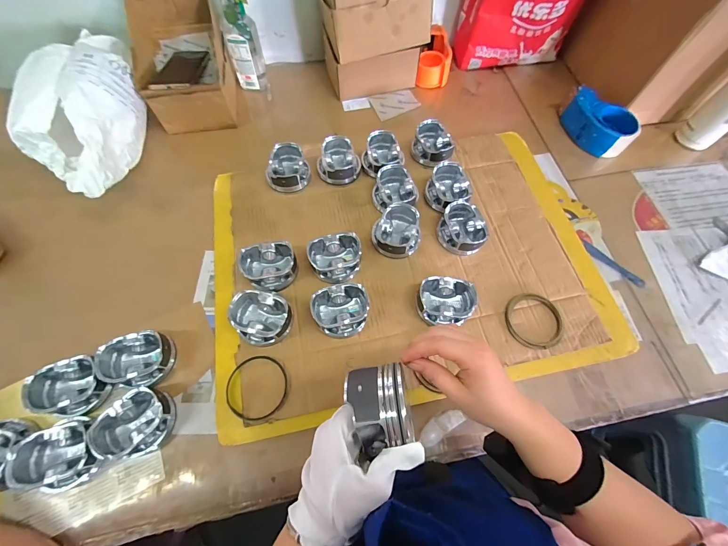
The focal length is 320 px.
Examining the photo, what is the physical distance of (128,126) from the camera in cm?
56.1

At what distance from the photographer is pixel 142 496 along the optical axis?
0.408 meters

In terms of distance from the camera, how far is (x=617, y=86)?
67.1 cm

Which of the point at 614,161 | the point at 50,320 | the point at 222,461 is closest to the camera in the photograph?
the point at 222,461

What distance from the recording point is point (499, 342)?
498 millimetres

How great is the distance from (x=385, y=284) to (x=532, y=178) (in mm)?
390

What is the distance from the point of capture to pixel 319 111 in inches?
34.28

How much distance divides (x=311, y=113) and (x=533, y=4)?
0.544 metres

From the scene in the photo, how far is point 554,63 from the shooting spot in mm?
746

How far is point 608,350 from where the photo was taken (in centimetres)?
49.8

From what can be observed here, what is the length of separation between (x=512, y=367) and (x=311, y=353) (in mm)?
308

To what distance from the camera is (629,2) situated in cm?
61.6

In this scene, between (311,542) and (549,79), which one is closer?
(311,542)

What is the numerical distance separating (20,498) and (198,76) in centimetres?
71.9

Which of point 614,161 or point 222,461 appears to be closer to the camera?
point 222,461

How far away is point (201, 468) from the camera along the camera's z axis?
16.68 inches

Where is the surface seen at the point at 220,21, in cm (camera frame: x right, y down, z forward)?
(-29.2, -50.9, 64.0)

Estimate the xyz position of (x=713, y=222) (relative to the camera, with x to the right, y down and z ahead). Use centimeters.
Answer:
(65.1, -9.3, 58.8)

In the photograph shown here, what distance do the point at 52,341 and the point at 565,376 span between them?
0.815m

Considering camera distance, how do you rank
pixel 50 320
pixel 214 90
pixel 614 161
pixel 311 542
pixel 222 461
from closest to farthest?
pixel 311 542 → pixel 222 461 → pixel 50 320 → pixel 214 90 → pixel 614 161

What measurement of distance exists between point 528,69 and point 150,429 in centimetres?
102.2

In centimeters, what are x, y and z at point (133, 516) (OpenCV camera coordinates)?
(-29.1, 30.9, 40.0)

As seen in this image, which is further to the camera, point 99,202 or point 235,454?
point 99,202
